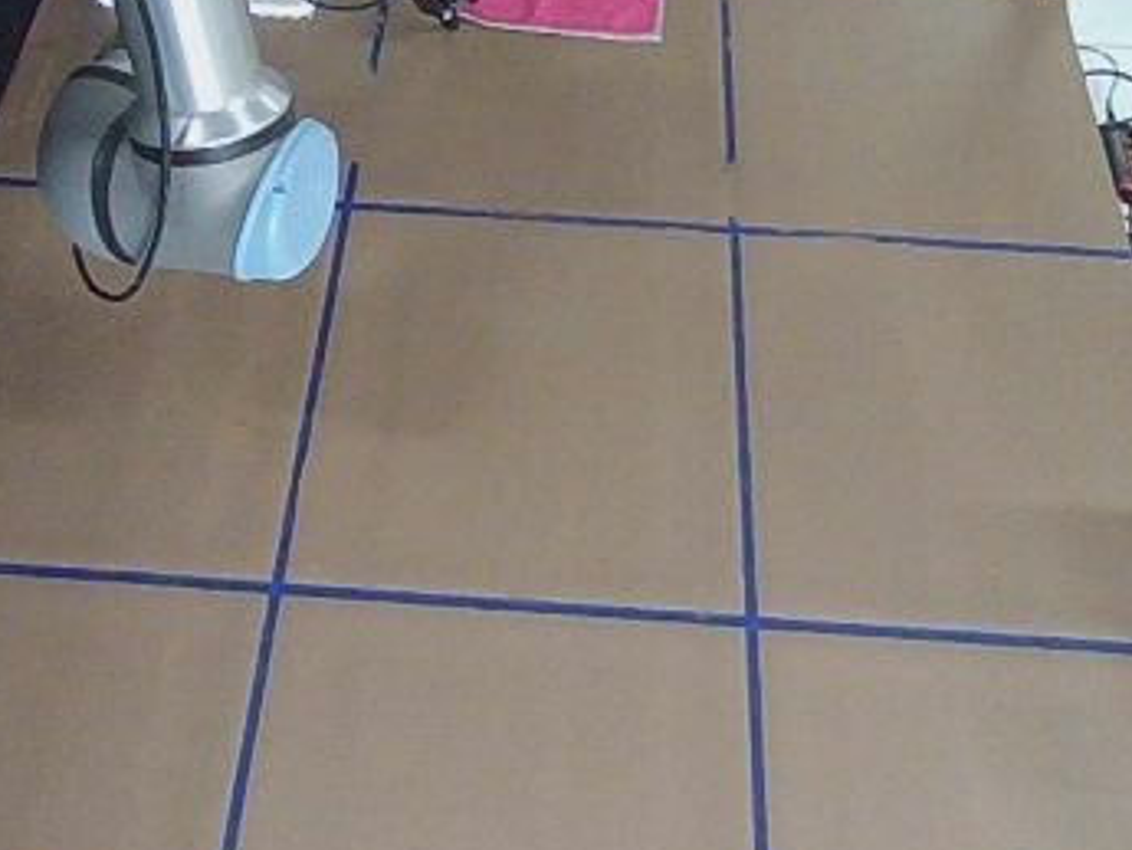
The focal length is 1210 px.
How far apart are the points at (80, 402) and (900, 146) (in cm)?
87.7
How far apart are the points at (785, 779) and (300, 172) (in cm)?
59.4
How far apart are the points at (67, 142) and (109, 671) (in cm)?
43.2
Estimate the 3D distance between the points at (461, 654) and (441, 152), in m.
0.533
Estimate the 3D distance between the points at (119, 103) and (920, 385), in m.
0.753
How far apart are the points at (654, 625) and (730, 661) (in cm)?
6.6
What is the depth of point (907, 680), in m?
0.978
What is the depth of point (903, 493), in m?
1.075
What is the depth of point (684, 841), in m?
0.912
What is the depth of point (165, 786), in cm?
93.5
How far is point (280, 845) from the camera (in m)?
0.913
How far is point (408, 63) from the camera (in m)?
1.367
